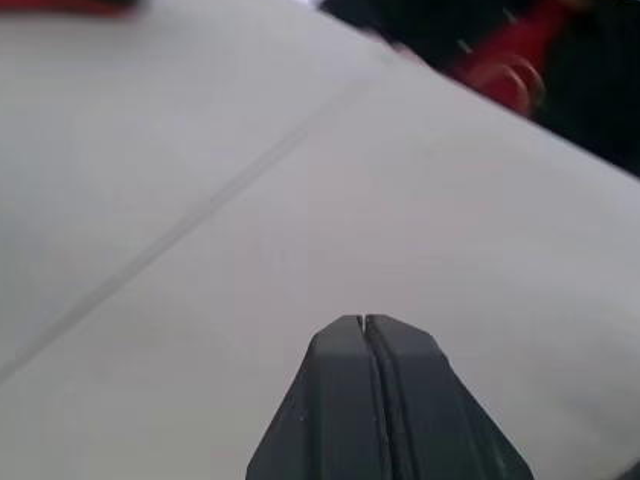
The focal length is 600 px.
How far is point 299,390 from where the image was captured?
7.3cm

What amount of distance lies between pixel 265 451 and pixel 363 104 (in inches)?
16.54

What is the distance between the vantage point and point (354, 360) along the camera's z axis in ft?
0.244

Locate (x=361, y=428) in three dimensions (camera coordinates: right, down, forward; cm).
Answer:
(0.5, 2.1, 6.4)

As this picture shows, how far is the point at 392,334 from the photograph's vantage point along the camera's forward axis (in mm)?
81

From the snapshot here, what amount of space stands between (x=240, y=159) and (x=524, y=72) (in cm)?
67.9

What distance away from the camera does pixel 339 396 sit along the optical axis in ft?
0.224

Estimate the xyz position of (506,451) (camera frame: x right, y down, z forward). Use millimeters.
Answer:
(21, 23, 65)

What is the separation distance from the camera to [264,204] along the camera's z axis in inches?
12.05

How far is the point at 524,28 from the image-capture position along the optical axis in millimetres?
901

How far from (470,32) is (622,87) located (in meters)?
0.229

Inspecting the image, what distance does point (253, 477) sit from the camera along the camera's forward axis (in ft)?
0.217

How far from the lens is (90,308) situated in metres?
0.215

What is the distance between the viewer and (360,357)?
7.5cm

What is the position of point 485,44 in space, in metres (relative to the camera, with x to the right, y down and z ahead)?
(0.241, -0.284, 0.902)
